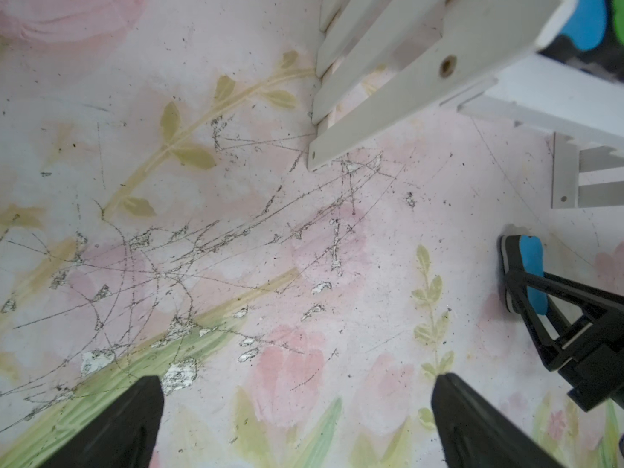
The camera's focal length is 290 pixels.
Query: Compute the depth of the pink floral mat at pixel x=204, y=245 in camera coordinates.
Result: About 20.3 centimetres.
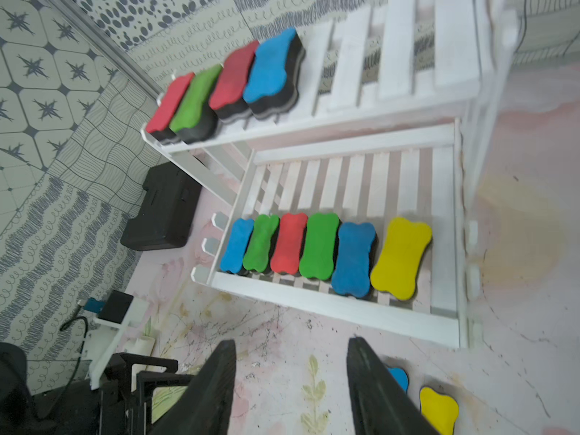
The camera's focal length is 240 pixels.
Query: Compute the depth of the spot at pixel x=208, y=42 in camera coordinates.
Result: About 54.6 centimetres.
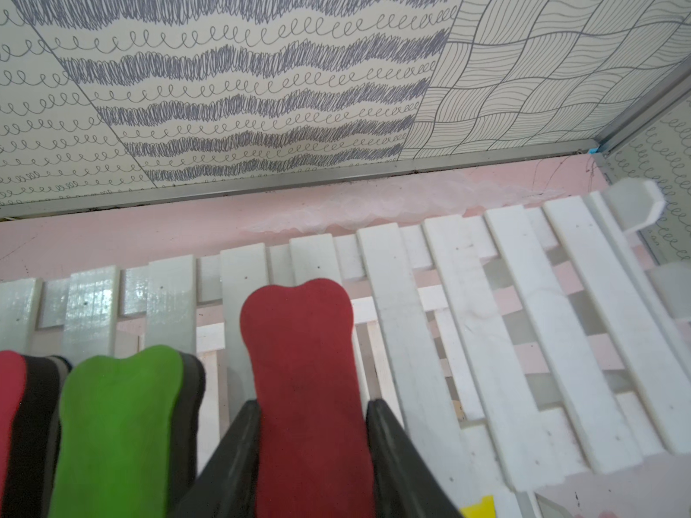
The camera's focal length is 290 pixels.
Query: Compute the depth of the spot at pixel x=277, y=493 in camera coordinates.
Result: About 7.9 centimetres.
